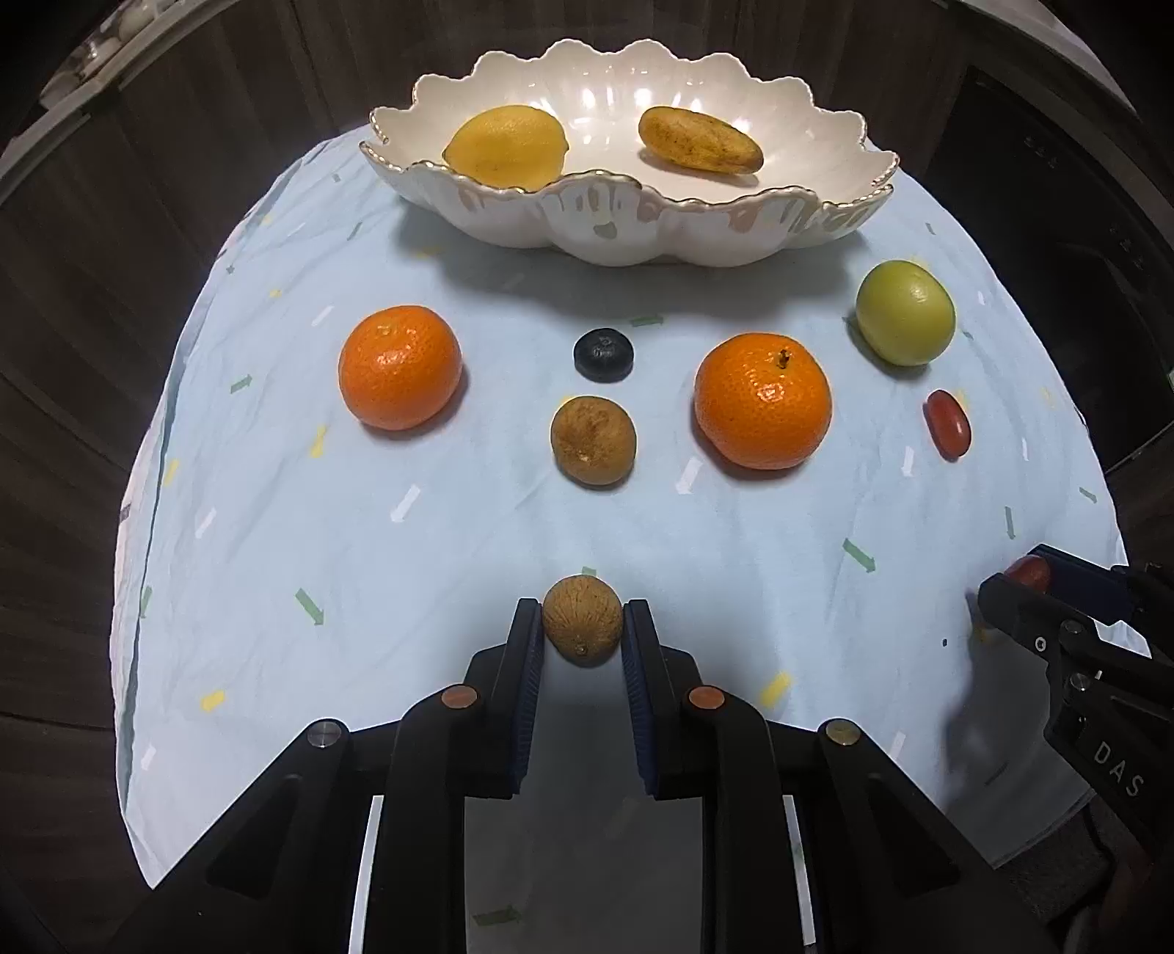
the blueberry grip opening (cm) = 2.2
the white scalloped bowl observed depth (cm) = 11.9
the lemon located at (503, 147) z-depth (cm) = 16.4
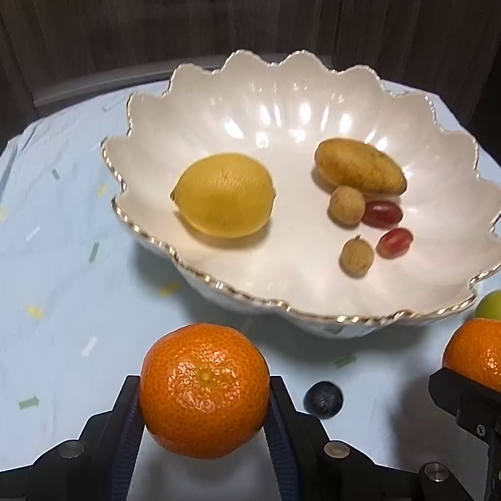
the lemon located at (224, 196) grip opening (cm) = 5.9
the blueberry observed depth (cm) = 17.0
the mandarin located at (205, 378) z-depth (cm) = 10.0
